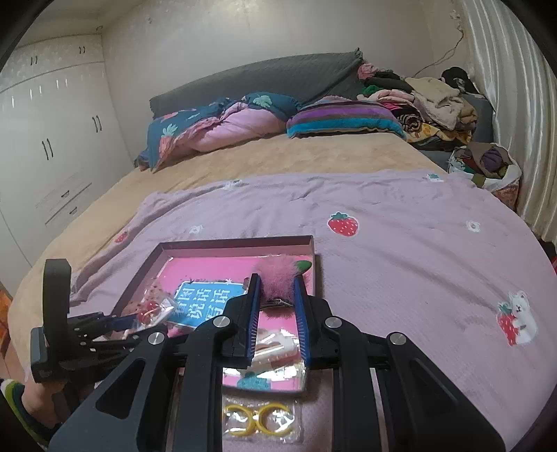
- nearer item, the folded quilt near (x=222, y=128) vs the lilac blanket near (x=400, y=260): The lilac blanket
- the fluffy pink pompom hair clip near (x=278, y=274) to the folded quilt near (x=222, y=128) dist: 1.199 m
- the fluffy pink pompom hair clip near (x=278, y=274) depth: 0.127 m
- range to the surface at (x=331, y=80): 1.479 m
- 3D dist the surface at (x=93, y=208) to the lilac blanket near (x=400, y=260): 1.447 m
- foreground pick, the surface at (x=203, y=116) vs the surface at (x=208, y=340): The surface at (x=208, y=340)
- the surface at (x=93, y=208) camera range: 0.928 m
